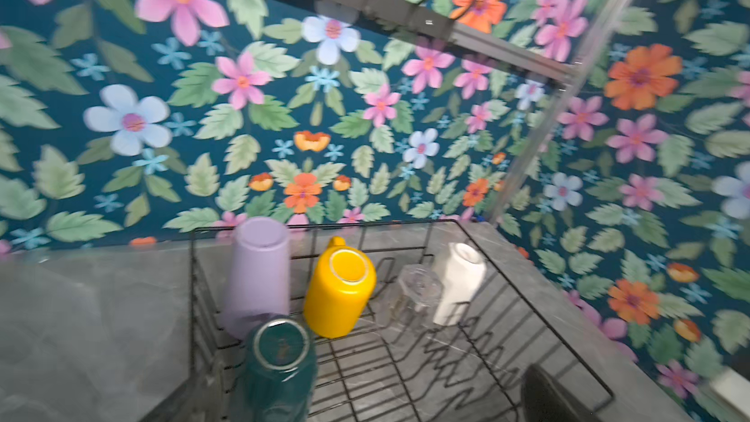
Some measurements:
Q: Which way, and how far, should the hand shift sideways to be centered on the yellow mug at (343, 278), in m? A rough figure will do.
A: Probably 0.03 meters to the left.
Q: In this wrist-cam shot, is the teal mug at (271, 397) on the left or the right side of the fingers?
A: Left for the teal mug at (271, 397).
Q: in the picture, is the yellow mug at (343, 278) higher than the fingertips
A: Yes.
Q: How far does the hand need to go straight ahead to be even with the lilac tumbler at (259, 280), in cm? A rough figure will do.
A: About 21 centimeters.
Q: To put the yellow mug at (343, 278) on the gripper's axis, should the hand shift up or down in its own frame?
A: To aim directly at the yellow mug at (343, 278), the end effector must shift, in its own frame, down.
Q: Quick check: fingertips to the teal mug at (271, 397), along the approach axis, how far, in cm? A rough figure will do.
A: That'd be 10 centimeters.
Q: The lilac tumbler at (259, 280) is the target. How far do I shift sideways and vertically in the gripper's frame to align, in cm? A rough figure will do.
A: Move the gripper 12 centimeters to the left and 13 centimeters down.
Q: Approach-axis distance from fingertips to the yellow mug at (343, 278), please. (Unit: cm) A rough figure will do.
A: 23 centimeters forward.
